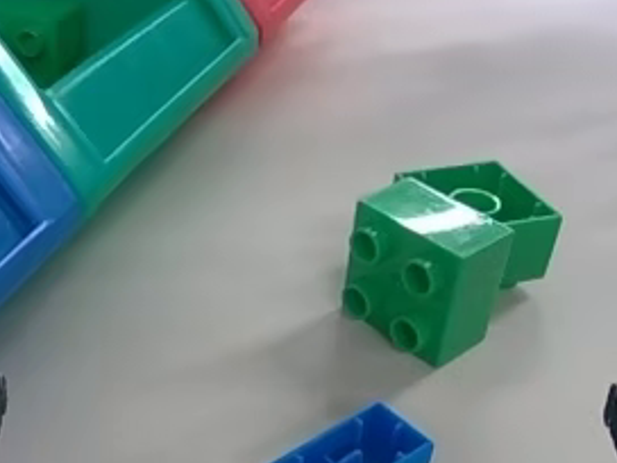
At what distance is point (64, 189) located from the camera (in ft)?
0.632

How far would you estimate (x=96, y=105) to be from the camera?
0.720 ft

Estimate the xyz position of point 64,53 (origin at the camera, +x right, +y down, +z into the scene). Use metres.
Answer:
(-0.079, -0.057, 0.291)

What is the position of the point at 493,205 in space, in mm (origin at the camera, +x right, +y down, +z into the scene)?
(48, -6, 240)

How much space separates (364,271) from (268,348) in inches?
1.17

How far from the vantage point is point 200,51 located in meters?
0.268

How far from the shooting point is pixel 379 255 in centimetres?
20.9

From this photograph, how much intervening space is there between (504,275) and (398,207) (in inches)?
1.63

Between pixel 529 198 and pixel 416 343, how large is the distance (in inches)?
2.22

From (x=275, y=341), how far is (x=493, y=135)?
0.444ft

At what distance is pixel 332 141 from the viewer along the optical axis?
0.305 metres

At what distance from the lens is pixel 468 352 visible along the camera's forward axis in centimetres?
21.9

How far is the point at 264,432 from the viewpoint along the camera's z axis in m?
0.189

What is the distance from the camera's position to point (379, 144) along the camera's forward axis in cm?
30.7

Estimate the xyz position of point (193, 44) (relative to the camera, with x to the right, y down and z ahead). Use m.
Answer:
(-0.034, -0.054, 0.268)

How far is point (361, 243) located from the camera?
21.5cm
